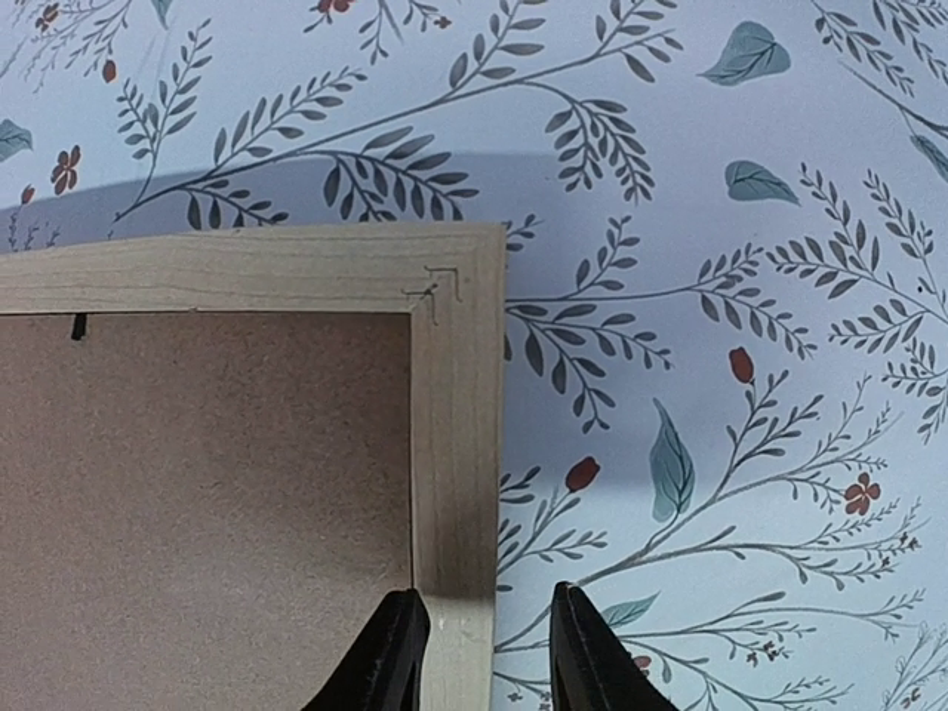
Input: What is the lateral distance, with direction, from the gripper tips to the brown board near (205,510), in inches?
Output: 2.9 to the left
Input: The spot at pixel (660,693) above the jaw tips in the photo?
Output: no
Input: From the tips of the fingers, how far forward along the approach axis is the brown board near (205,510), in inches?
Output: 1.1
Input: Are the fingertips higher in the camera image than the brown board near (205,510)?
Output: no
